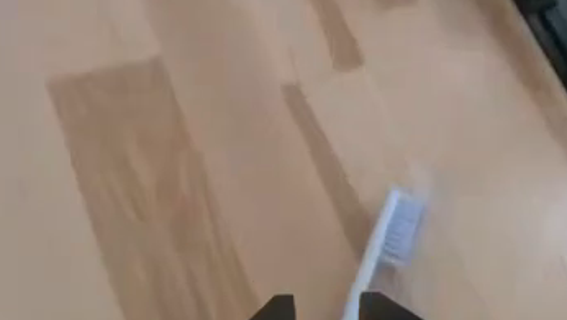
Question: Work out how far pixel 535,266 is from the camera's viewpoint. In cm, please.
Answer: 22.4 centimeters

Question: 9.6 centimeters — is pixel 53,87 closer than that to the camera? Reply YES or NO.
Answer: NO

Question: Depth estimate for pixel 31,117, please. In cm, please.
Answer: 20.2 centimeters

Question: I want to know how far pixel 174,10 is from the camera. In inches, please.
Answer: 9.3 inches

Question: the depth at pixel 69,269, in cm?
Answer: 18.2 centimeters

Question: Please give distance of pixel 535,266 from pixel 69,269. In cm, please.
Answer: 18.8 centimeters

